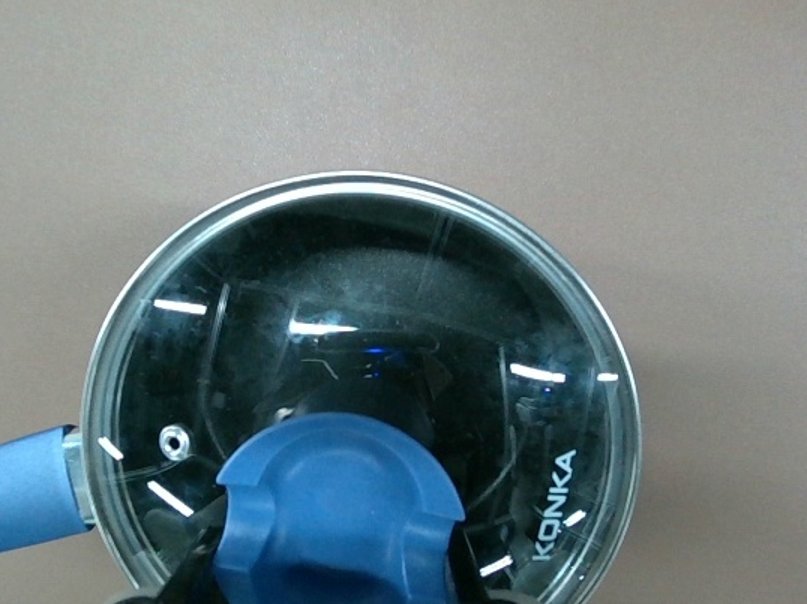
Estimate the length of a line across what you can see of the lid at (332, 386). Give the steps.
Real span ≈ 17.1 cm
Endpoints: (90, 363), (638, 415)
Apparent span = √((638 - 90)² + (415 - 363)²) = 550 px
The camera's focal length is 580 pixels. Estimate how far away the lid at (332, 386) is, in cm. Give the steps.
Distance from the camera = focal length × real span / apparent span = 580 × 17.1 / 550 = 18.0 cm
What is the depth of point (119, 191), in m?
0.252
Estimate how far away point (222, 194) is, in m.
0.250
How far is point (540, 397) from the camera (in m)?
0.184
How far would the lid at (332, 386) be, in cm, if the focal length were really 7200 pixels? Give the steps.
Distance from the camera = focal length × real span / apparent span = 7200 × 17.1 / 550 = 223.9 cm
